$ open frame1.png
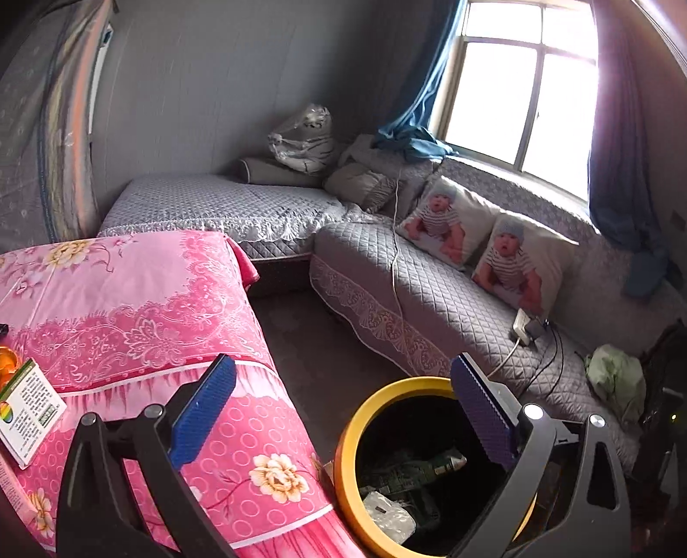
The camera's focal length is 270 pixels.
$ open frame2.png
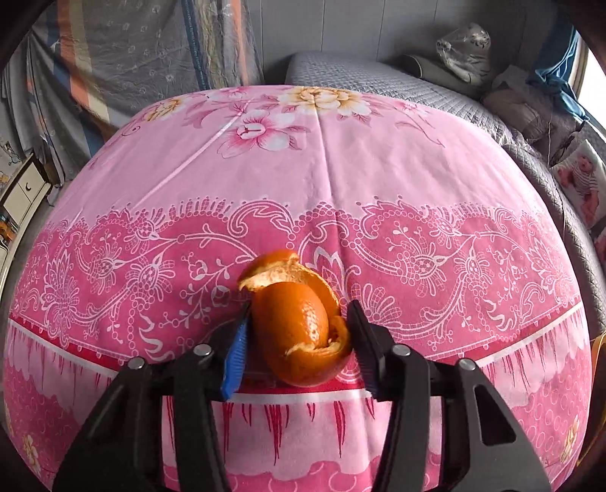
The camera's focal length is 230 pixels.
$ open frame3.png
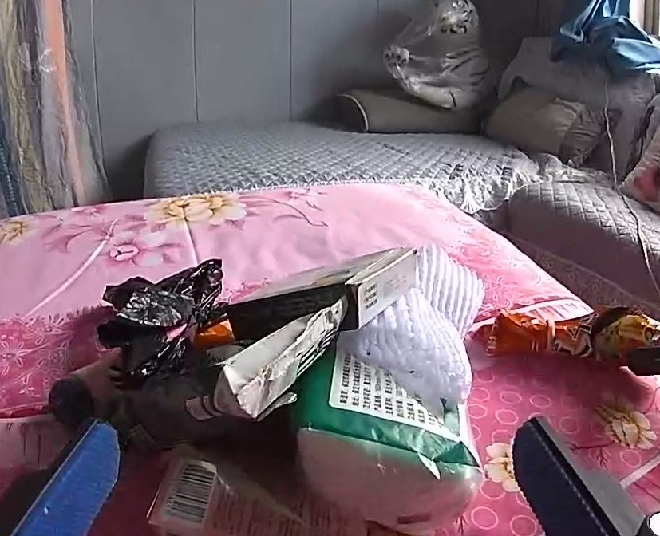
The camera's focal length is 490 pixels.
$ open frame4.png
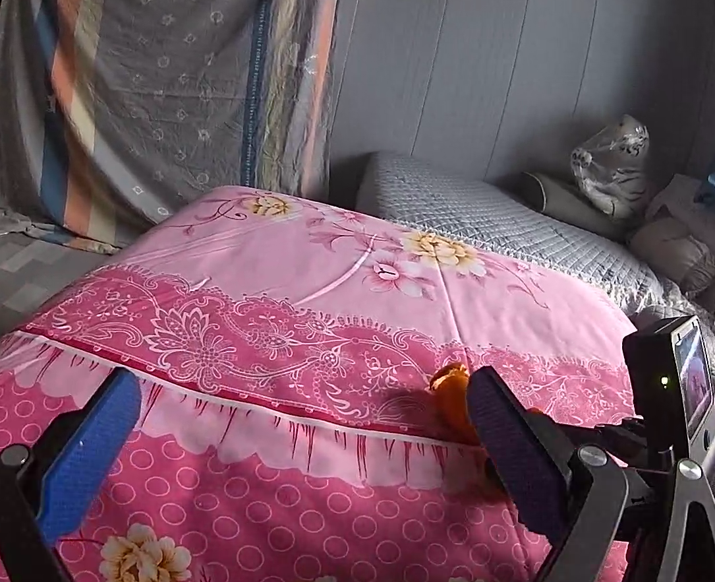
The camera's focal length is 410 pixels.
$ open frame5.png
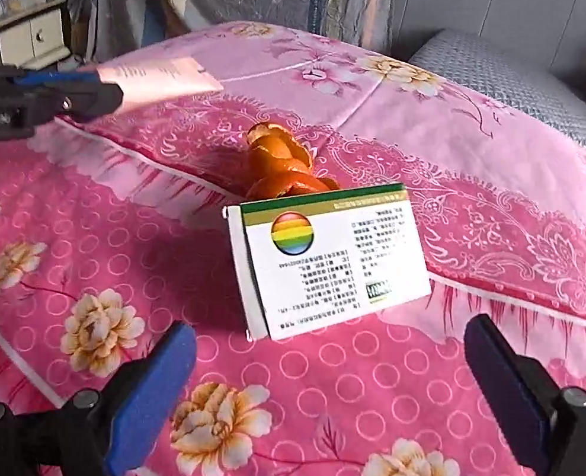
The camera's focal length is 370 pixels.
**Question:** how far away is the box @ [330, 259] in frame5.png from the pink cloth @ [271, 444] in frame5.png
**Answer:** approx 9.3 centimetres

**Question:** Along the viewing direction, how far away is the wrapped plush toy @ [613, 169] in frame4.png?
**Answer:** It's roughly 163.0 centimetres from the lens.

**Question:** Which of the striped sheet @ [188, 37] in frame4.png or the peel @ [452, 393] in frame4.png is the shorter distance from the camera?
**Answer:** The peel is nearer the lens.

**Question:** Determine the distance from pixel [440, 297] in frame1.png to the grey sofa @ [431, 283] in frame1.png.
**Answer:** Roughly 9.0 centimetres.

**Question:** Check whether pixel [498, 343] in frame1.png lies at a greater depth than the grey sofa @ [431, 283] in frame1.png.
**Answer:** no

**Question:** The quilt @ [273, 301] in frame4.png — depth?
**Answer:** Close to 37.5 centimetres.

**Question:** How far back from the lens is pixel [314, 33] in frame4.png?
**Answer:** Maybe 115.6 centimetres.

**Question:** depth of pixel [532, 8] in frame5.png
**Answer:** I'd say 119.1 centimetres.

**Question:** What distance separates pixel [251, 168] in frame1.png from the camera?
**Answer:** Its depth is about 154.4 centimetres.

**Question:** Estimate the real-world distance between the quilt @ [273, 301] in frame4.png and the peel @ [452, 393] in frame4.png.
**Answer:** Somewhere around 18.2 centimetres.

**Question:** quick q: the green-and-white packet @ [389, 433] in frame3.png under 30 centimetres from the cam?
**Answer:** yes

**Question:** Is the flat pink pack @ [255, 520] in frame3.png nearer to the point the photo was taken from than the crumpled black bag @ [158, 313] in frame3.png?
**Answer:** yes

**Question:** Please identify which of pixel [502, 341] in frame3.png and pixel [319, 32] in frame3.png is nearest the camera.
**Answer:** That would be pixel [502, 341] in frame3.png.

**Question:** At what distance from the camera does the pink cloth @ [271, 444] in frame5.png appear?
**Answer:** Roughly 14.3 centimetres from the viewpoint.

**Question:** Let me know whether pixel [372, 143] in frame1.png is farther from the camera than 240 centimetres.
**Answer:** no

